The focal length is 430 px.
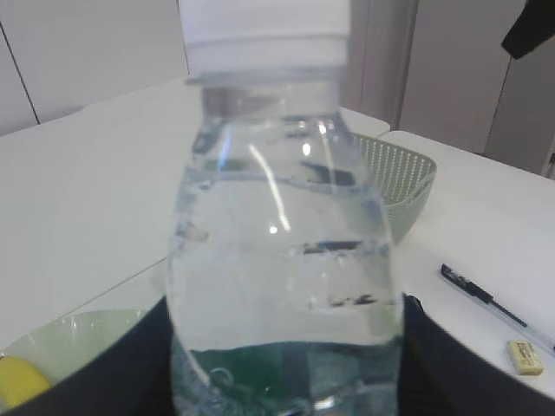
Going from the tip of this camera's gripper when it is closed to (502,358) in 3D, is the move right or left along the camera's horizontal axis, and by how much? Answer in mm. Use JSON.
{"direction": "right", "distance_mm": 223}

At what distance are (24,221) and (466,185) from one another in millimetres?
686

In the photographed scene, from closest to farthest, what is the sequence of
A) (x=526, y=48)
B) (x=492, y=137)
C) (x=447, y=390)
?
(x=447, y=390) → (x=526, y=48) → (x=492, y=137)

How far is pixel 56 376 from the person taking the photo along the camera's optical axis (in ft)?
1.357

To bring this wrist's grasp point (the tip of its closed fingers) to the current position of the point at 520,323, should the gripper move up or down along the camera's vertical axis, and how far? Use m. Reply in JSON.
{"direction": "down", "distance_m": 0.108}

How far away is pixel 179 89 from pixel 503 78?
127.5cm

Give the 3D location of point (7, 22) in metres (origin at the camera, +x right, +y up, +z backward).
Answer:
(-0.512, 0.325, -0.811)

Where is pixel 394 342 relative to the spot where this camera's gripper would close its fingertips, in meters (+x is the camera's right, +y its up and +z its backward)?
(0.023, -0.001, 0.027)

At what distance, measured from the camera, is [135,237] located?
0.609m

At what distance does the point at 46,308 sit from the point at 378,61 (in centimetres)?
149.5

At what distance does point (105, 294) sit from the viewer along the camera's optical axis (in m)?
0.522

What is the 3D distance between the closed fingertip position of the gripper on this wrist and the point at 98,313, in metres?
0.374

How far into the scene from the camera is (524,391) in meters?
0.067

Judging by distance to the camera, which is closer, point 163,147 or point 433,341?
point 433,341

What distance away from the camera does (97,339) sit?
0.431 m

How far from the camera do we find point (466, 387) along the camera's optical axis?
68mm

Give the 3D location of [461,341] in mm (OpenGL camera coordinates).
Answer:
(193, -155, -452)

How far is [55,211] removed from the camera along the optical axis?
2.181ft

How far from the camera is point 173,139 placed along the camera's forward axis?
0.848 meters

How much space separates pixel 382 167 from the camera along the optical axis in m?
0.639

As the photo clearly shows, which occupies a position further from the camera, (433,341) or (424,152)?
(424,152)

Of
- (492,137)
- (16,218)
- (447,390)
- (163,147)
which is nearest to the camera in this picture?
(447,390)

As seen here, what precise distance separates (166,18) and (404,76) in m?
1.200

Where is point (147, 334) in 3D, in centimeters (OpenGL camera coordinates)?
(-2.6, -2.8, -8.6)

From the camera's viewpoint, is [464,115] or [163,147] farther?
[464,115]

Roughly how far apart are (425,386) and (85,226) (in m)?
0.635

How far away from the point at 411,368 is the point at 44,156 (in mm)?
865
